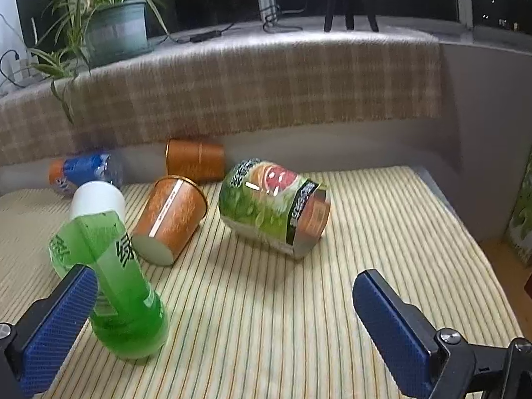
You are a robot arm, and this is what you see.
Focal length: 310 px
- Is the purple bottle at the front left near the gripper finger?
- The bottle at the front left by the gripper finger is green, not purple.
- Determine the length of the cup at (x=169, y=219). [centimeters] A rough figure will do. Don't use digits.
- Ten centimetres
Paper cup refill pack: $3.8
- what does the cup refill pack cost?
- $3.8
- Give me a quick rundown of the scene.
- Several drink containers and cups sit on a cloth-covered surface, some of them tipped over, with gripper fingers at both lower corners. Behind them is a raised ledge draped in fabric, with a potted plant at the left. Dark windows run along the top.
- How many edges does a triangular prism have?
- A triangular prism has nine edges.
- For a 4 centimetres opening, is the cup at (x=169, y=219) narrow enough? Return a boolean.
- False
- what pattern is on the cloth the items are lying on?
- thin lengthwise stripes
